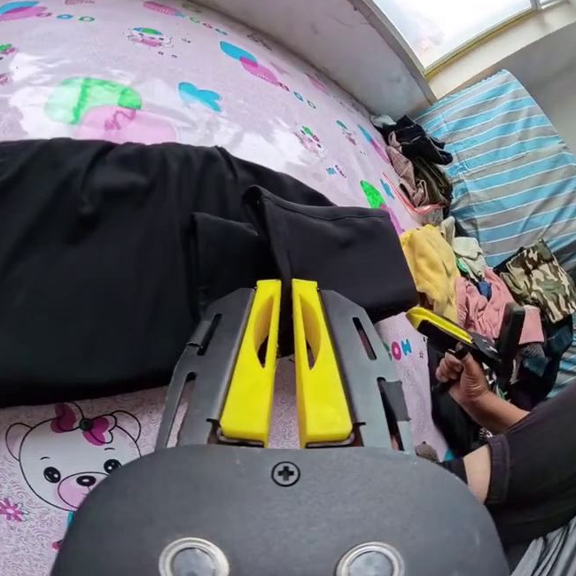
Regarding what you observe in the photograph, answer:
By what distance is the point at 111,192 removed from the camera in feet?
0.596

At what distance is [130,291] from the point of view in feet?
0.594

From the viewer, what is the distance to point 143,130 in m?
0.284

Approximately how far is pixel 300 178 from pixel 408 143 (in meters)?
1.077

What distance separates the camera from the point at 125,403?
0.178 metres

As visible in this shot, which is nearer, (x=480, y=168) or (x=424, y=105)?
(x=480, y=168)

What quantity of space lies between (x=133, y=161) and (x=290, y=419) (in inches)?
13.52

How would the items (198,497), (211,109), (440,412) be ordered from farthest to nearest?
(440,412) > (211,109) > (198,497)

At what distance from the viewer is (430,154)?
112.4cm

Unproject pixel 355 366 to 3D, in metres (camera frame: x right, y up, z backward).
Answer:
(0.023, -0.026, -0.081)

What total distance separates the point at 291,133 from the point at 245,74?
0.260m

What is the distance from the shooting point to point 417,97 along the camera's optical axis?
143.7 centimetres

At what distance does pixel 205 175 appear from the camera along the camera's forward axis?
0.257 m

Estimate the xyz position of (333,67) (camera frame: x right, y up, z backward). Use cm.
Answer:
(30.3, 136.8, -117.5)

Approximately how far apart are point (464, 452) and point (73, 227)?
1052 millimetres

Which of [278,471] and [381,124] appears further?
[381,124]

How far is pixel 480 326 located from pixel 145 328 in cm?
119.5

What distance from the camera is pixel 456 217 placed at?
53.57 inches

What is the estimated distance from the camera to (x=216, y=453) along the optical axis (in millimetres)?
50

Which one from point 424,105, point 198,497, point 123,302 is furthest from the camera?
point 424,105

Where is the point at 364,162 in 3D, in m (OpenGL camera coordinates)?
(0.302, 0.486, -0.874)

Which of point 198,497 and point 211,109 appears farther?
point 211,109
